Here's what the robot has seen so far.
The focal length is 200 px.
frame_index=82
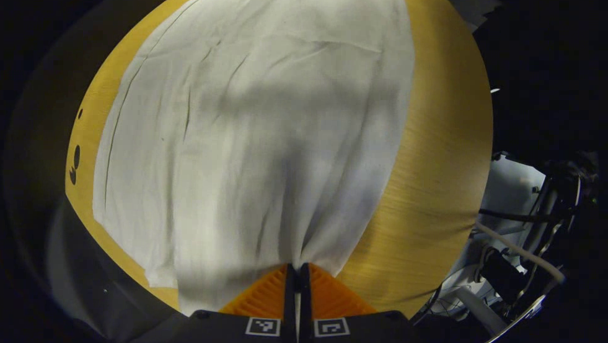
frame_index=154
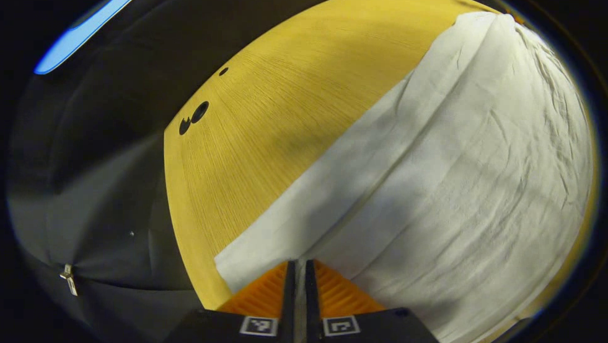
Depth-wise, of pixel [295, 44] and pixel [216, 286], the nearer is pixel [216, 286].
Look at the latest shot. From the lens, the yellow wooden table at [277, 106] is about 21.8cm away.
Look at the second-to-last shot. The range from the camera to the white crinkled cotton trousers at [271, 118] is 12.6cm.
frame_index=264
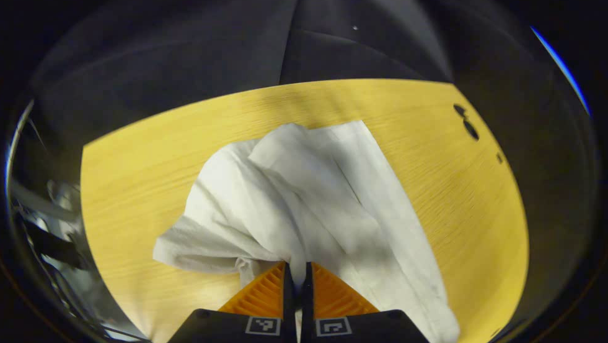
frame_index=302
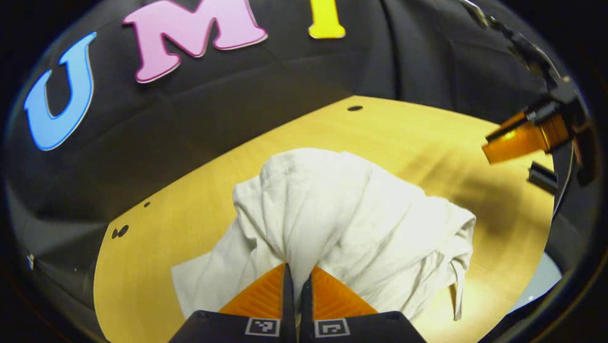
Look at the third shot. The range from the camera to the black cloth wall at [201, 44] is 34.0cm.
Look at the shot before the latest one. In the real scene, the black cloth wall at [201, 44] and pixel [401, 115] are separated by 47.4cm, point to point.
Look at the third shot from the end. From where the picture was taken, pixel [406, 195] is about 11.4cm away.
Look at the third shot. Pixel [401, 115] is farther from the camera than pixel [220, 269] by 11.3cm.
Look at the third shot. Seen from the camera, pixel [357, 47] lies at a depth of 41.5cm.
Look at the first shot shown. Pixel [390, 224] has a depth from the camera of 12.4cm.
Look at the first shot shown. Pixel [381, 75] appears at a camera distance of 12.0cm.
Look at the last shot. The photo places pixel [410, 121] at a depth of 45.1cm.
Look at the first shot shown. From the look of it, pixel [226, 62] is 12.9cm from the camera.
